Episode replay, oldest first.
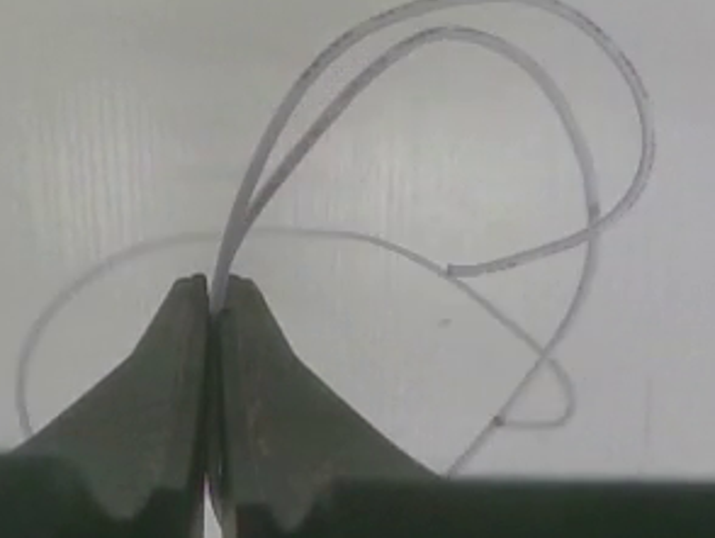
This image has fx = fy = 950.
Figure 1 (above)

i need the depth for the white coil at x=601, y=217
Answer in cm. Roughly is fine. About 41 centimetres.
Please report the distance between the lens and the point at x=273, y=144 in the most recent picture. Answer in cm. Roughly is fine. About 38 centimetres.
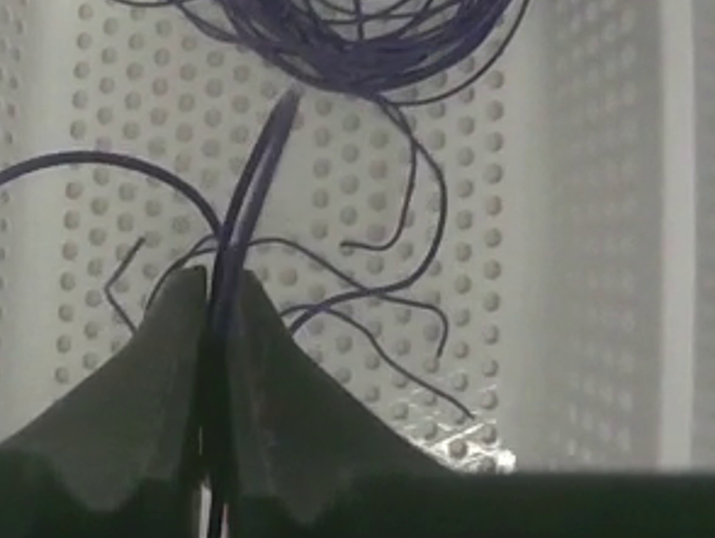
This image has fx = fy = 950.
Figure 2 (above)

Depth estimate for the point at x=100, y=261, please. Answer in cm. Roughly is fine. About 36 centimetres.
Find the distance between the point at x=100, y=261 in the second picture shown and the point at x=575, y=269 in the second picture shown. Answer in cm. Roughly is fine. About 17 centimetres.
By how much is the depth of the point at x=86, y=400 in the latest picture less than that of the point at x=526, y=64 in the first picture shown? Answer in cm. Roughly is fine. 30 centimetres.
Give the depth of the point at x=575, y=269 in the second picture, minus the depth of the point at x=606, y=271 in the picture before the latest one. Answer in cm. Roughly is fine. -6 centimetres.
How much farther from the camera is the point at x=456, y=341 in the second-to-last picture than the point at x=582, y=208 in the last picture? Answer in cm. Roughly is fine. 6 centimetres.
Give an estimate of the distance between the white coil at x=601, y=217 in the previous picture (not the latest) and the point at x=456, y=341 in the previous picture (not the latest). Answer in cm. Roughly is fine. About 8 centimetres.
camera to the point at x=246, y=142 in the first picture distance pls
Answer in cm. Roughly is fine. About 38 centimetres.
